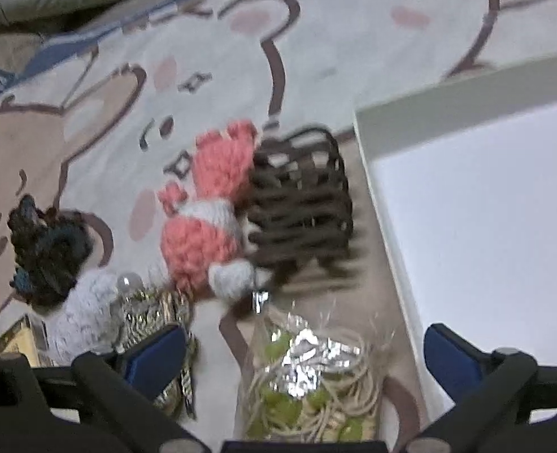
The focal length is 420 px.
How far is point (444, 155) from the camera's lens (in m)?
0.272

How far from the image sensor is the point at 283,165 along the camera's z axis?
0.266m

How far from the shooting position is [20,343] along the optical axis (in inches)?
11.65

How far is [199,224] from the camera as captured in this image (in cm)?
25.7

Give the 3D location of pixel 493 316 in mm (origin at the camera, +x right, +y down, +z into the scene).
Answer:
(122, 52, 214)

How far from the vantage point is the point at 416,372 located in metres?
0.216

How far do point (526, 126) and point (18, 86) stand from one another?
2.035 feet

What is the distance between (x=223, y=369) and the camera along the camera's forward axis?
0.255 metres

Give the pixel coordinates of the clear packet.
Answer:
(317, 384)

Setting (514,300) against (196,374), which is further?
(196,374)

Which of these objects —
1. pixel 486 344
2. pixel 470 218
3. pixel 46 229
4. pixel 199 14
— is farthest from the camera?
pixel 199 14

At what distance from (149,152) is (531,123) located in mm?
322

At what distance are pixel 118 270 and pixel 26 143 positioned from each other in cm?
28.4

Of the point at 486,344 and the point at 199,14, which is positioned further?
the point at 199,14

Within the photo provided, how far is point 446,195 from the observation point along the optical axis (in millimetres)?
258

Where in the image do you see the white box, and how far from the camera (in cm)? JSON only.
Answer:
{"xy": [554, 240], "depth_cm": 21.8}

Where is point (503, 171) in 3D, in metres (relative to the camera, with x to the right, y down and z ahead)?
(0.150, -0.037, 0.251)

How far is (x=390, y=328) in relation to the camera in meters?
0.232

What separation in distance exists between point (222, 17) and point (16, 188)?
1.045ft
